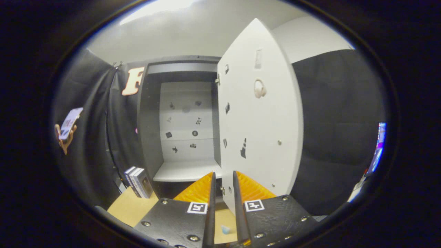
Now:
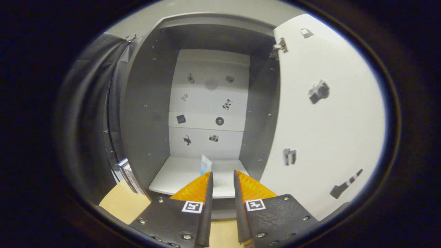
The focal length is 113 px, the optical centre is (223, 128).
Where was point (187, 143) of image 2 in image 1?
[175, 151]
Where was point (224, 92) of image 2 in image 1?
[195, 113]
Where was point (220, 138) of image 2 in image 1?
[197, 145]
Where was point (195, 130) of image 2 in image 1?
[179, 141]
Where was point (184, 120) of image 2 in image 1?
[171, 135]
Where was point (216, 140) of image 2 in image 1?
[194, 146]
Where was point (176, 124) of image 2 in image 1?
[166, 139]
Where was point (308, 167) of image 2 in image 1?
[231, 146]
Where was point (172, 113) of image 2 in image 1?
[162, 131]
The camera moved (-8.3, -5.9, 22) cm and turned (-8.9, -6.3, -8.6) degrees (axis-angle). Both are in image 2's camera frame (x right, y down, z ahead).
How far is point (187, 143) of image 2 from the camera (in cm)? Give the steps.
Same point in image 1: (175, 151)
Lens distortion: too large to triangulate
Estimated depth ≈ 50.5 cm
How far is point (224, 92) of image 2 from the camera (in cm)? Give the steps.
Same point in image 1: (195, 113)
Lens distortion: too large to triangulate
Estimated depth ≈ 49.8 cm
